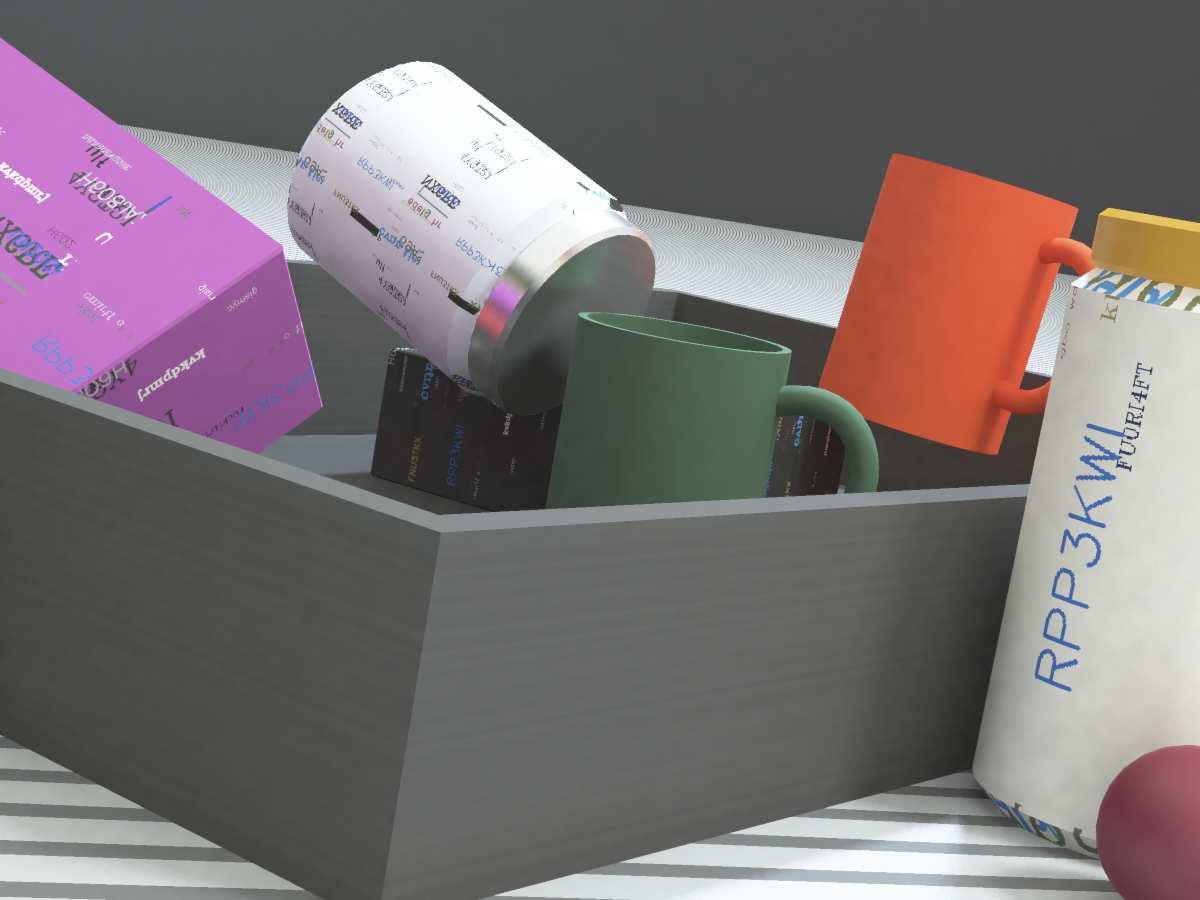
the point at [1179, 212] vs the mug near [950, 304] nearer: mug near [950, 304]
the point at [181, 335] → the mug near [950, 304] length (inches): 15
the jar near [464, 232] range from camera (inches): 29
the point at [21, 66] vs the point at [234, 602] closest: point at [234, 602]
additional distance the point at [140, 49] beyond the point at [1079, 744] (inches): 135
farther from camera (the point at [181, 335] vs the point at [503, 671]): point at [181, 335]
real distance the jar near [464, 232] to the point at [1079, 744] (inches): 12
